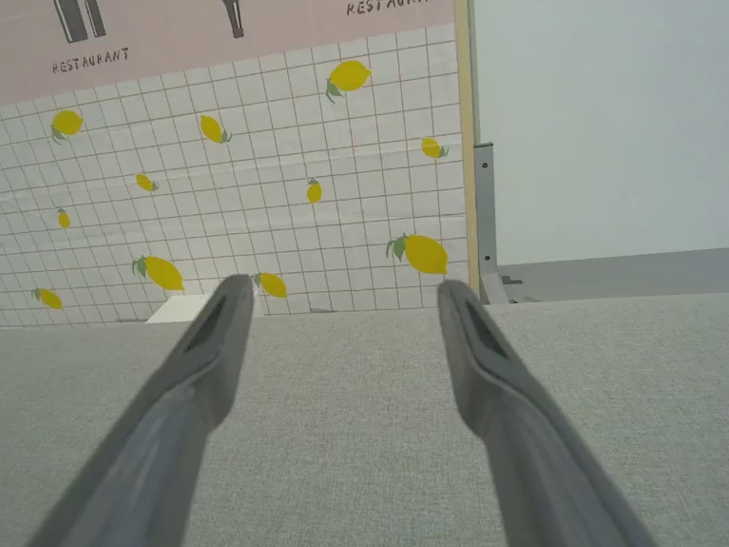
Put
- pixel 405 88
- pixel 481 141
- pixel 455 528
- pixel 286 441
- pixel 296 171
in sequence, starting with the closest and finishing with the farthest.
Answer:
pixel 455 528 < pixel 286 441 < pixel 405 88 < pixel 296 171 < pixel 481 141

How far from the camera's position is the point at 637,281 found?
3.667ft

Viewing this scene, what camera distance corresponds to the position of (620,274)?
43.95 inches

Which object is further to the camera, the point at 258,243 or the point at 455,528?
the point at 258,243

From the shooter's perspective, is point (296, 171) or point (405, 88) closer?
point (405, 88)

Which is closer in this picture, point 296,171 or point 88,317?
point 296,171

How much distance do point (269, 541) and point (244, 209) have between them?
0.79 metres

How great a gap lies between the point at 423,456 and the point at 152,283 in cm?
95.0

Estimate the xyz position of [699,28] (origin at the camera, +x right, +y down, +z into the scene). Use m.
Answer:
(0.630, -0.461, 0.885)

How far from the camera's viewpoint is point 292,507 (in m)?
0.26

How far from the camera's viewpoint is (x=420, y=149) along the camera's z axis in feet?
2.83

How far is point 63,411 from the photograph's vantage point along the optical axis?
1.203 feet

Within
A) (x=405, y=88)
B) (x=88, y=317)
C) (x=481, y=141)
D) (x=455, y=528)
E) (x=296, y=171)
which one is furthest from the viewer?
(x=88, y=317)

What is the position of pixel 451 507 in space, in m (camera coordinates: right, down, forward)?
(0.045, 0.120, 0.251)

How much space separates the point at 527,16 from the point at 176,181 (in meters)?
0.77

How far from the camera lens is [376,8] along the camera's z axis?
0.77m

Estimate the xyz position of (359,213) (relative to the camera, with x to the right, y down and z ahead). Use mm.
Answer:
(-9, -119, 929)

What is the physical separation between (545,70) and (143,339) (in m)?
0.89

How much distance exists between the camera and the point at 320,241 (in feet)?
3.17

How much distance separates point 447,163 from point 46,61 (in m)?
0.81

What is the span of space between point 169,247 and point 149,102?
0.32m

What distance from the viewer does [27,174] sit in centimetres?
97.2

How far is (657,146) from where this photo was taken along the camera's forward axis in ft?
3.24
